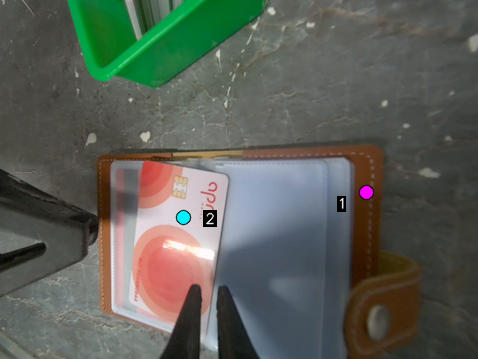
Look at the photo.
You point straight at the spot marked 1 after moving seven centimetres right and four centimetres up.
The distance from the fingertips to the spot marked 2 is four centimetres.
